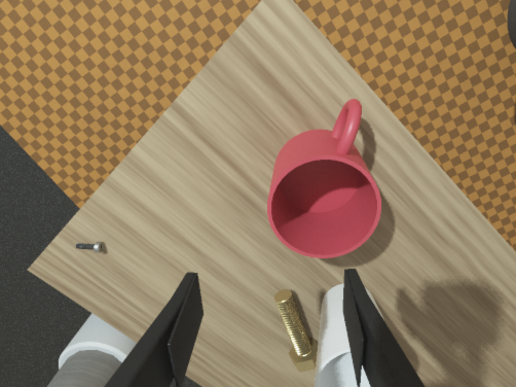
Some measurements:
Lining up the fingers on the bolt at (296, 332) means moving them 0.014 m right and 0.187 m down.
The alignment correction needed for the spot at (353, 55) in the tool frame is 0.061 m right and 0.088 m up.
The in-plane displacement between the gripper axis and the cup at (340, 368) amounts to 0.057 m right and 0.199 m down.
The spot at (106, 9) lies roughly 0.268 m from the fingertips.
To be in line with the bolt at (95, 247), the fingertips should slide 0.187 m left.
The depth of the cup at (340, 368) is 0.349 m.
